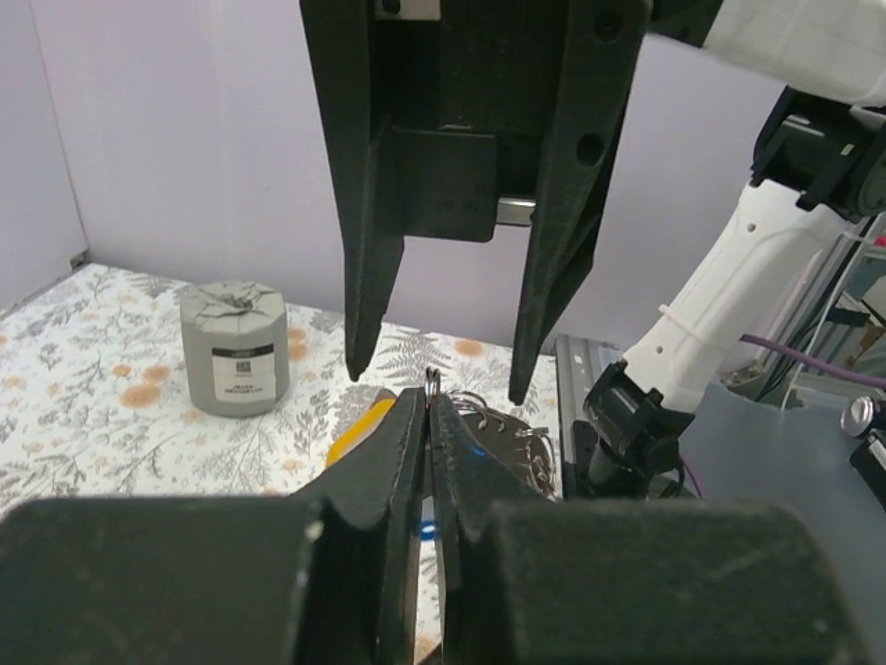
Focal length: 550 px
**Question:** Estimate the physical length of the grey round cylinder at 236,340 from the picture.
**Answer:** 0.148 metres

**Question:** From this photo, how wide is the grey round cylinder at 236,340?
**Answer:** 0.102 metres

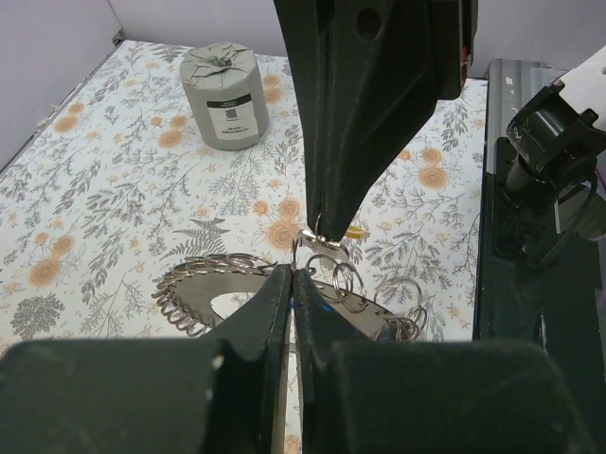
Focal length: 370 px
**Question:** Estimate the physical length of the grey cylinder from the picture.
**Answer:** 0.149 metres

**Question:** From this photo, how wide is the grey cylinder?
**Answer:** 0.102 metres

